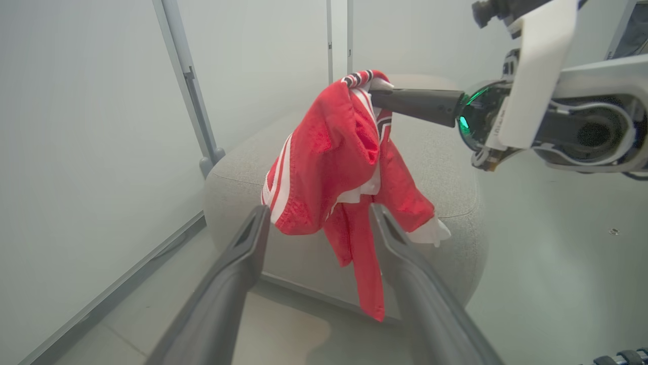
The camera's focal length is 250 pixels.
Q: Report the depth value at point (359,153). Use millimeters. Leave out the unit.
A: 169
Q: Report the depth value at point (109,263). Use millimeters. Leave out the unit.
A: 591
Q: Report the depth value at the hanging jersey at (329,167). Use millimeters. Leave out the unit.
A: 192
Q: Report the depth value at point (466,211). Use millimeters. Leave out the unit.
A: 372
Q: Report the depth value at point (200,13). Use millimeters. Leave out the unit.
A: 697
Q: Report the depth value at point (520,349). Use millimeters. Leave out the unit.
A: 510
